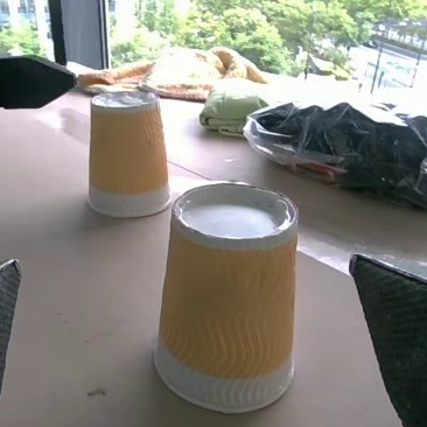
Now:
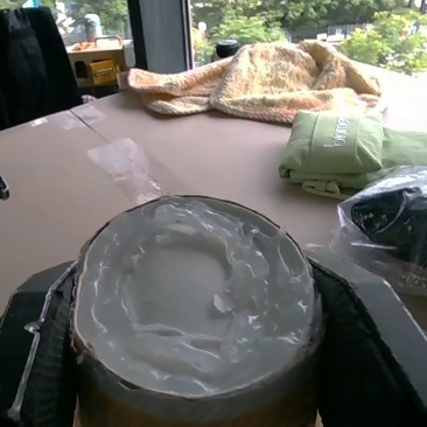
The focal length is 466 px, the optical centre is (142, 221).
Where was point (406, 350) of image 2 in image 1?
on the gripper
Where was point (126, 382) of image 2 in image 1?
moved
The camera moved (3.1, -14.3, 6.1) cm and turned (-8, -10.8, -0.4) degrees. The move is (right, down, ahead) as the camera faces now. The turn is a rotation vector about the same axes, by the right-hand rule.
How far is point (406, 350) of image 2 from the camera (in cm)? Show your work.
In image 1: it moves with the camera, so can't triangulate
Estimated depth ≈ 6.2 cm
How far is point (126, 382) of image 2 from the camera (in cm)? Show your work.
In image 1: it moved, so can't triangulate
Estimated depth ≈ 7.2 cm
